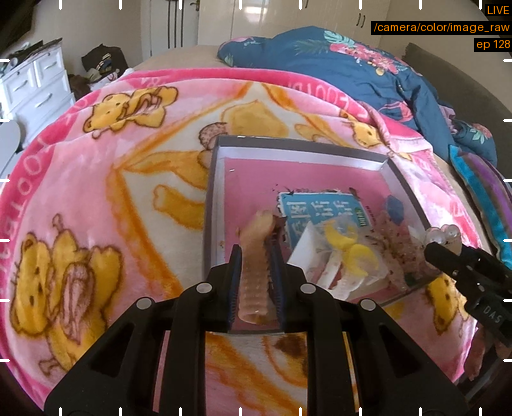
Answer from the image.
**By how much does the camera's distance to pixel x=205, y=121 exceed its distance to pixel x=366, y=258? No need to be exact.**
About 17 centimeters

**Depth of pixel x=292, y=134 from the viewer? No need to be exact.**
About 34 centimeters

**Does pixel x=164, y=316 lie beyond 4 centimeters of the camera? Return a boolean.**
True

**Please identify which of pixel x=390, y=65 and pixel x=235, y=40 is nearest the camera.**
Pixel x=390, y=65

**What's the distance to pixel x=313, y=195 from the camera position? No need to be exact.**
About 25 centimeters

